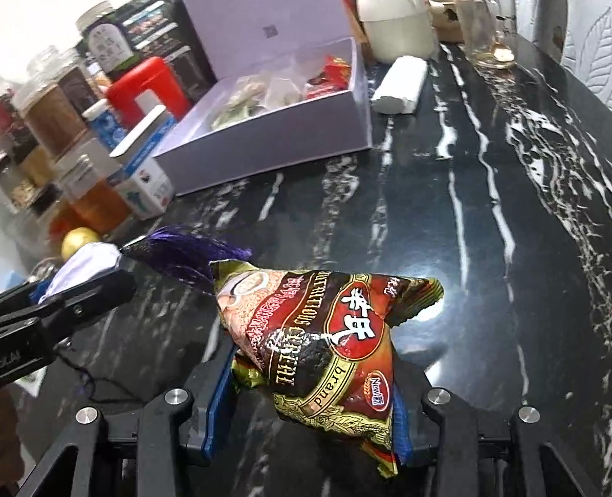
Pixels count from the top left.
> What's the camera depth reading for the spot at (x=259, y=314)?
About 96 millimetres.
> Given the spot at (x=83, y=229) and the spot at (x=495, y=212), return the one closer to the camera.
The spot at (x=495, y=212).
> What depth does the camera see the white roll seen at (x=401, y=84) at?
About 289 millimetres.
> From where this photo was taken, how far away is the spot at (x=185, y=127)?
About 355 millimetres.
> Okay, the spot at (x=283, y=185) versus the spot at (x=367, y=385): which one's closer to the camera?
The spot at (x=367, y=385).
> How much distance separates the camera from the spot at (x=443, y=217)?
About 188 millimetres.
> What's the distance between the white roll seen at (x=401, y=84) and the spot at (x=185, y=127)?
About 261 millimetres.
